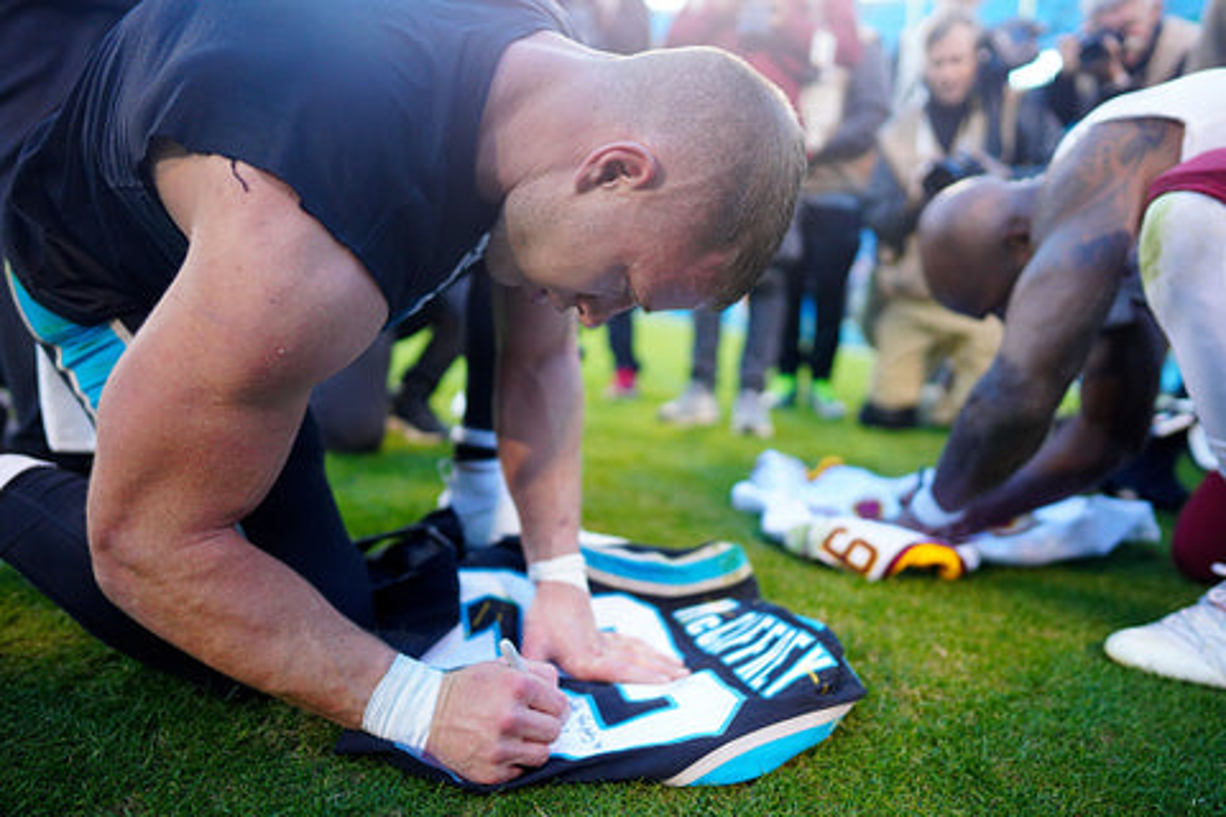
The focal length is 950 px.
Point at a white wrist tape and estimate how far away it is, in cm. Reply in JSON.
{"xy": [404, 703], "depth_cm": 81.6}
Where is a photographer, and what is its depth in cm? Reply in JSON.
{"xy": [897, 200], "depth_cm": 266.9}
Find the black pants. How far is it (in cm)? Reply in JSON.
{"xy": [818, 284], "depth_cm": 290.8}
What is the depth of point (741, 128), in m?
0.79
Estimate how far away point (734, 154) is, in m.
0.79
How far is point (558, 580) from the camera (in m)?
1.08
